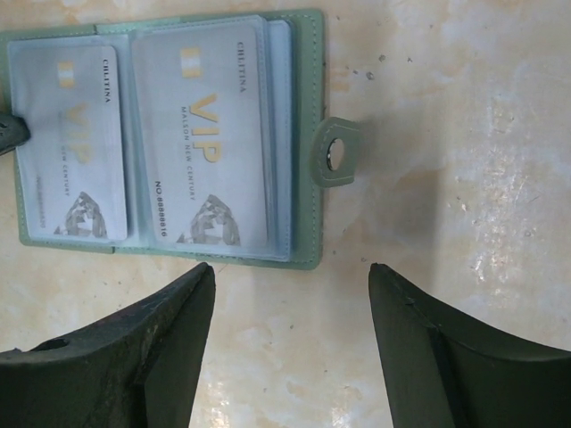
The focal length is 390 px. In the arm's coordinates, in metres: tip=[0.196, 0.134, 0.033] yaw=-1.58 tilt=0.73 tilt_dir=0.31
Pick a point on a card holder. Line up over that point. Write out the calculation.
Card holder: pixel (304, 213)
Going straight down, the gripper lands at: (307, 254)
Error right in the image ≈ -0.001 m
Error up in the image ≈ 0.019 m
Image right, in the arm's axes = (cos(yaw), sin(yaw)) = (cos(-1.58), sin(-1.58)) = (-0.009, -1.000)
Image up, in the arm's axes = (-sin(yaw), cos(yaw)) = (1.000, -0.009)
Move = error right * image right + error up * image up = -0.001 * (-0.009, -1.000) + 0.019 * (1.000, -0.009) = (0.019, 0.001) m
Goal = tip + move = (0.196, 0.134) + (0.019, 0.001) = (0.215, 0.135) m
Length of the move = sqrt(0.019^2 + 0.001^2) = 0.019 m
Lined up before the move (within 0.02 m)? 0.019 < 0.02, so yes
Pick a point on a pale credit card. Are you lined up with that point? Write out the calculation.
Pale credit card: pixel (65, 89)
Going straight down, the gripper lands at: (307, 254)
Error right in the image ≈ -0.109 m
Error up in the image ≈ 0.072 m
Image right, in the arm's axes = (cos(yaw), sin(yaw)) = (cos(-1.58), sin(-1.58)) = (-0.009, -1.000)
Image up, in the arm's axes = (-sin(yaw), cos(yaw)) = (1.000, -0.009)
Move = error right * image right + error up * image up = -0.109 * (-0.009, -1.000) + 0.072 * (1.000, -0.009) = (0.073, 0.108) m
Goal = tip + move = (0.196, 0.134) + (0.073, 0.108) = (0.269, 0.242) m
Length of the move = sqrt(0.073^2 + 0.108^2) = 0.130 m
Lined up (within 0.02 m)? 0.130 >= 0.02, so no
